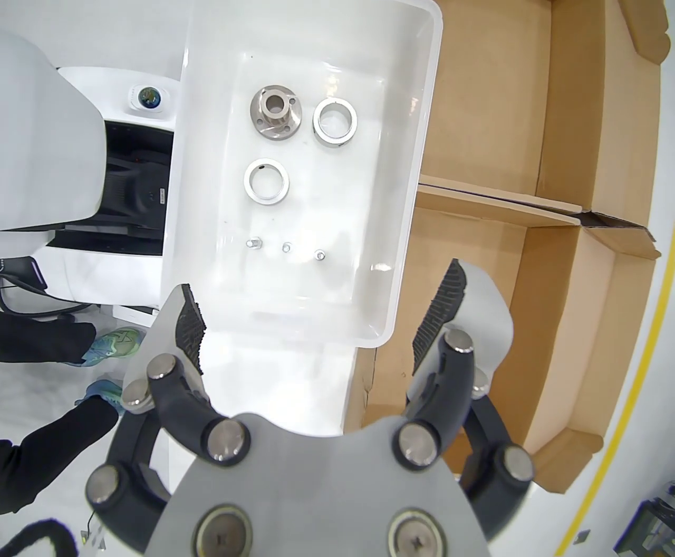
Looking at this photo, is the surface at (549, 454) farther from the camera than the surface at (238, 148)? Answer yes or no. yes
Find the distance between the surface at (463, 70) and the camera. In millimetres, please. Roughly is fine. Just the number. 288
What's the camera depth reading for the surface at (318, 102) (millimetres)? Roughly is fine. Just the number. 282
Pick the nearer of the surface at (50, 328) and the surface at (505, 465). surface at (505, 465)
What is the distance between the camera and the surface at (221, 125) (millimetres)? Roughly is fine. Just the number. 276
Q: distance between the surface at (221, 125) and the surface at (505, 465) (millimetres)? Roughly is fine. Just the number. 341
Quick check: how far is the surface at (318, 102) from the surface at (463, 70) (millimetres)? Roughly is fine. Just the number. 184
